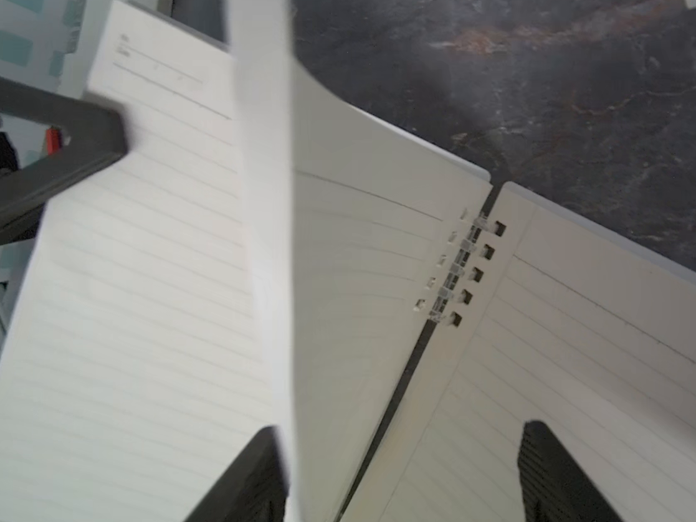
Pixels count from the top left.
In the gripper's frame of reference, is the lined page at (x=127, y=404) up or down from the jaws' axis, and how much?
It's 5.7 centimeters down.
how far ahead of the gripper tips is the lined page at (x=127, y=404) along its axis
Around 6.5 centimeters to go.
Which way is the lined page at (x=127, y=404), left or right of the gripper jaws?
Looks like left.
